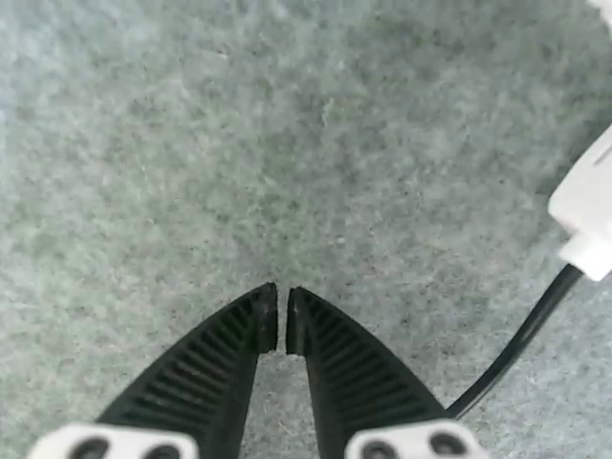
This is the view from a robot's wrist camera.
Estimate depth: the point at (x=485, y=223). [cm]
12.4 cm.
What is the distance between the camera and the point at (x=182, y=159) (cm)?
11.6 cm.
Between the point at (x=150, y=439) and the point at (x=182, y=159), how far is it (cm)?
6.9 cm.
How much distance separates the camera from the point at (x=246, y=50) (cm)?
10.7 cm.
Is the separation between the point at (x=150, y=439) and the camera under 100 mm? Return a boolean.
True
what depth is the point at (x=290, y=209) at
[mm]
122 mm.
